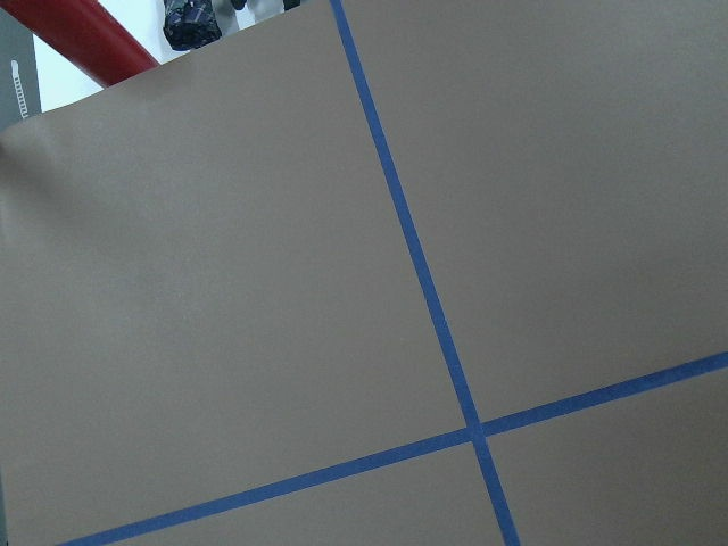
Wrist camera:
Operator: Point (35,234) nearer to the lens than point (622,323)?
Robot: No.
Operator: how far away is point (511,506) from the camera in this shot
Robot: 36.4 cm.
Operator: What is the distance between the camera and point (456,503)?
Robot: 37.2 cm.
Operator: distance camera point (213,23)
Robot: 59.1 cm.
